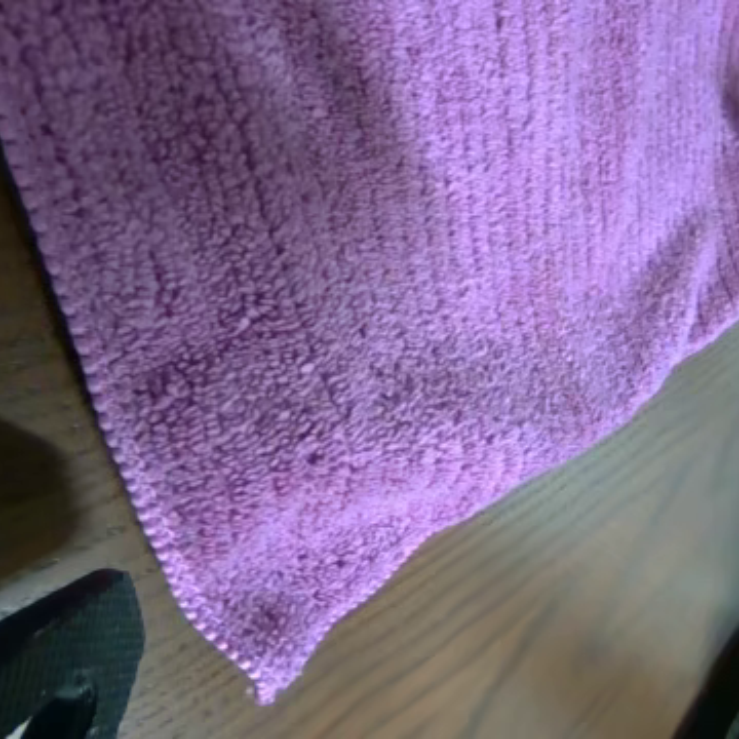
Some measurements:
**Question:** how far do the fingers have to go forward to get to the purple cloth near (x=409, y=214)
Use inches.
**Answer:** 2.8

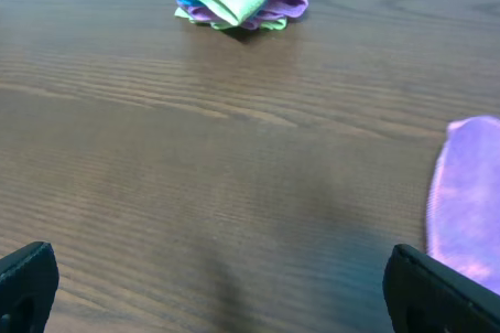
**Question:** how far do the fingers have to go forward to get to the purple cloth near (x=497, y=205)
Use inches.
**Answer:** 5.2

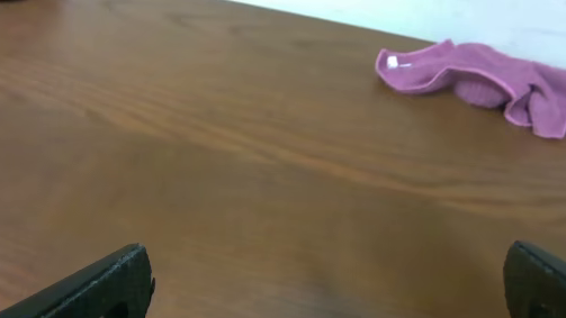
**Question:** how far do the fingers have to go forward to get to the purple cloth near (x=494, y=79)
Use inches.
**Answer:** 13.7

